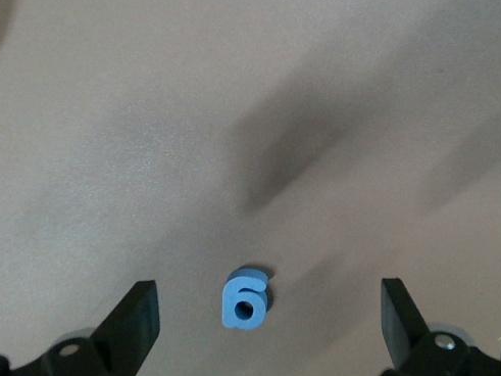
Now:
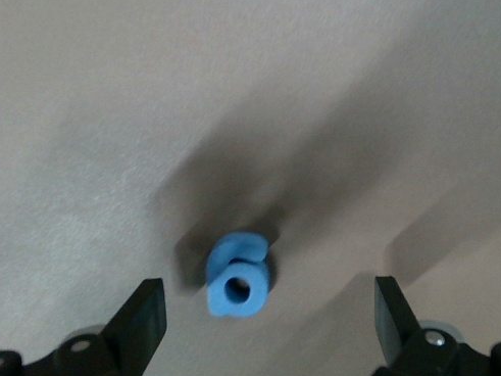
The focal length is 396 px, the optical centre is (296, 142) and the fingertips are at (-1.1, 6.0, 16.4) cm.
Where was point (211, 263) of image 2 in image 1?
[226, 290]
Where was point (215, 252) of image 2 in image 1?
[229, 283]
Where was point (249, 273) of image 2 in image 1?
[253, 299]
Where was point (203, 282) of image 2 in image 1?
[219, 303]
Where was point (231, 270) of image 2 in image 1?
[240, 296]
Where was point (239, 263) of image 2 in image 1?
[246, 291]
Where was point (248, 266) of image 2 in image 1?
[253, 294]
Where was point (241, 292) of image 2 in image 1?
[247, 311]
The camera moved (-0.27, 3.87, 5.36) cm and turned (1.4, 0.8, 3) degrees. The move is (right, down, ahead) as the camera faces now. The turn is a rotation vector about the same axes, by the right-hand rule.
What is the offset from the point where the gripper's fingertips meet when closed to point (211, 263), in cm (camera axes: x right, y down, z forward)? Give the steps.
Same point in image 1: (226, 290)
Lens distortion: small
With the camera's turn undone = (226, 290) rotated by (-1.4, -0.8, -3) degrees = (228, 305)
Parallax in y = 305 − 263 = 42 px
Pixels from centre = 305 − 142 = 163 px
Depth = (focal length × move down − pixels from centre × move ahead) ÷ parallax = (396 × 3.87 − 163 × 5.36) ÷ 42 = (1532.52 − 873.68) ÷ 42 = 658.84 ÷ 42 = 15.7 cm
Right of the camera = (x − centre x) × depth ÷ focal length = (211 − 296) × 15.7 ÷ 396 = -3.4 cm
Down from the camera = (y − centre y) × depth ÷ focal length = (263 − 142) × 15.7 ÷ 396 = 4.8 cm
From the fingertips = (right, down, depth) − fingertips = (-3.4, 4.8, 15.7) − (-1.1, 6.0, 16.4) = (-2.3, -1.2, -0.7) cm
Would closing now pinch that exact spot? maybe
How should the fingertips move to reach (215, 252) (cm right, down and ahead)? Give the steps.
Same point in image 1: (229, 283)
Lens distortion: small
With the camera's turn undone = (229, 283) rotated by (-1.4, -0.8, -3) degrees = (230, 298)
Parallax in y = 298 − 252 = 46 px
Pixels from centre = 298 − 142 = 156 px
Depth = (focal length × move down − pixels from centre × move ahead) ÷ parallax = (396 × 3.87 − 156 × 5.36) ÷ 46 = (1532.52 − 836.16) ÷ 46 = 696.36 ÷ 46 = 15.1 cm
Right of the camera = (x − centre x) × depth ÷ focal length = (215 − 296) × 15.1 ÷ 396 = -3.1 cm
Down from the camera = (y − centre y) × depth ÷ focal length = (252 − 142) × 15.1 ÷ 396 = 4.2 cm
From the fingertips = (right, down, depth) − fingertips = (-3.1, 4.2, 15.1) − (-1.1, 6.0, 16.4) = (-2.0, -1.8, -1.3) cm
Would closing now pinch that exact spot? no
